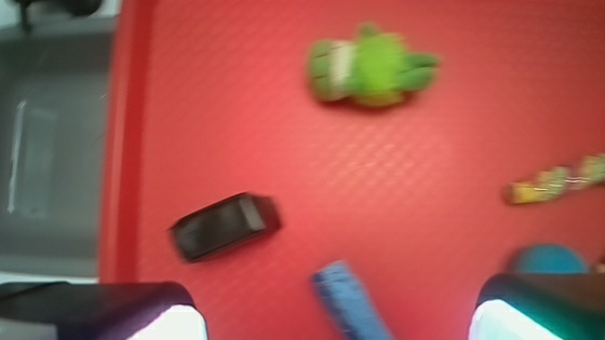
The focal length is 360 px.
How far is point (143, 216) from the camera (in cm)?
22.8
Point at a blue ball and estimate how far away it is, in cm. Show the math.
Location: (555, 259)
Opposite edges: (514, 259), (580, 259)
Size in the image = 580 - 514 = 66 px
Physical size ≈ 3.5 cm
Distance = focal length × physical size / size in the image = 360 × 3.5 / 66 = 19.1 cm
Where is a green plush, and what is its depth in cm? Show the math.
Location: (371, 70)
Opposite edges: (309, 57), (434, 72)
Size in the image = √((434 - 309)² + (72 - 57)²) = 126 px
Physical size ≈ 7.3 cm
Distance = focal length × physical size / size in the image = 360 × 7.3 / 126 = 20.9 cm
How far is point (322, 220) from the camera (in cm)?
22.7
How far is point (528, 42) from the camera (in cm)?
23.9
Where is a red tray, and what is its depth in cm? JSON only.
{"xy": [392, 190], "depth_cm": 22.8}
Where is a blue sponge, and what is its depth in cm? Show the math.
Location: (344, 297)
Opposite edges: (342, 332), (376, 311)
Size in the image = √((376 - 342)² + (332 - 311)²) = 40 px
Physical size ≈ 2.2 cm
Distance = focal length × physical size / size in the image = 360 × 2.2 / 40 = 19.8 cm
